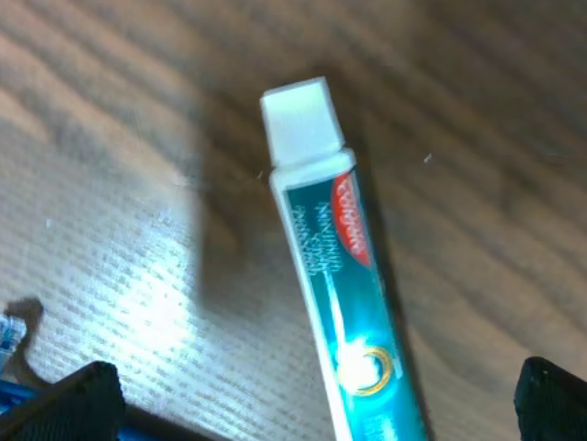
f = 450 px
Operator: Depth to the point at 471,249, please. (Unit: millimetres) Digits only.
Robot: 134
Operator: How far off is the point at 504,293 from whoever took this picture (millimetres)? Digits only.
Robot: 137
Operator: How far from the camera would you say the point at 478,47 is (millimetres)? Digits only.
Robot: 123
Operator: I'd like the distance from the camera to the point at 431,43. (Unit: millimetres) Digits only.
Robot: 123
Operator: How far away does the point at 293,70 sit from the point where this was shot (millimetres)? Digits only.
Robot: 125
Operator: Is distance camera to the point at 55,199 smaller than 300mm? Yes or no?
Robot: Yes
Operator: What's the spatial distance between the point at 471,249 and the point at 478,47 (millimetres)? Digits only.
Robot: 59
